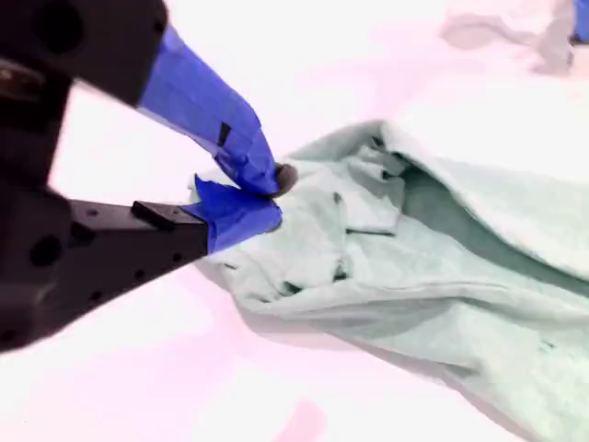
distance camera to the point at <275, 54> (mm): 391
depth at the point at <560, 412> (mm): 141
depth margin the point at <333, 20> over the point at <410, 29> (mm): 55
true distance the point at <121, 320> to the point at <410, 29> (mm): 321
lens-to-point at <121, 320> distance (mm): 237
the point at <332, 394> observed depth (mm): 173
